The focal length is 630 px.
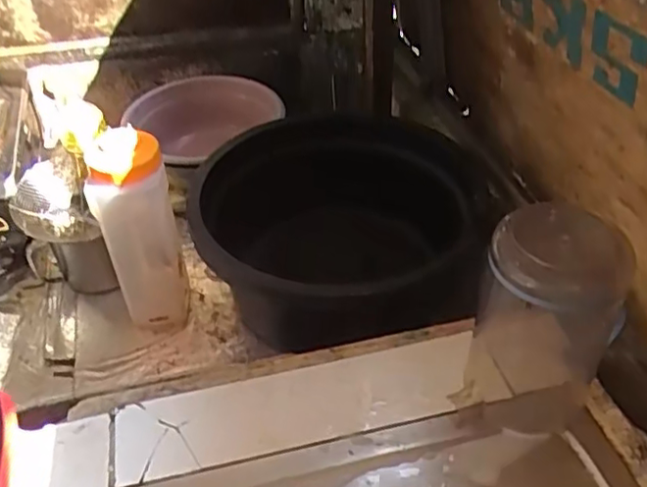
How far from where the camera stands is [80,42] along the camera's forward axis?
146.4cm

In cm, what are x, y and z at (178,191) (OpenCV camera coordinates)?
(-28.5, -10.1, 123.7)

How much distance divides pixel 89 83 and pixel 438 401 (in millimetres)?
1128

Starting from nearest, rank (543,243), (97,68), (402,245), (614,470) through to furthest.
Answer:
(543,243)
(614,470)
(402,245)
(97,68)

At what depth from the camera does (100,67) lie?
1.444 m

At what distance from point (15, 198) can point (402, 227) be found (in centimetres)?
64.1

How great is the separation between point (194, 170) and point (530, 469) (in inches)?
31.78

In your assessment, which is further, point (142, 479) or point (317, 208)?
point (317, 208)

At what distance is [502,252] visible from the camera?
533 millimetres

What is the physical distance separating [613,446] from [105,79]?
1.242 meters

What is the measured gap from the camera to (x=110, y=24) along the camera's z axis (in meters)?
1.482

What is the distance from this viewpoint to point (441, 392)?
637 millimetres

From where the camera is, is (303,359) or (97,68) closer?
(303,359)

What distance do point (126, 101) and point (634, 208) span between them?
45.10 inches

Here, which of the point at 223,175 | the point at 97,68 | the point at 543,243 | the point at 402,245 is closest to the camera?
the point at 543,243

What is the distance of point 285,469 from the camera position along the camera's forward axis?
592mm

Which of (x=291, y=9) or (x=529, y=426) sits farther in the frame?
(x=291, y=9)

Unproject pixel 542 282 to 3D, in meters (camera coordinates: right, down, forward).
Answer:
(0.174, 0.031, 0.498)

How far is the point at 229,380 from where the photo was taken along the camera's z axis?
2.241 ft

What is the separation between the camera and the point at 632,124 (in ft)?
1.922

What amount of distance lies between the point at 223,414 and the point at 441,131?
625 mm

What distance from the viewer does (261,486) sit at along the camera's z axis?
1.897ft

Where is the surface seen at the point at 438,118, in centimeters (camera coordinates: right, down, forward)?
(20.5, -22.3, 112.0)
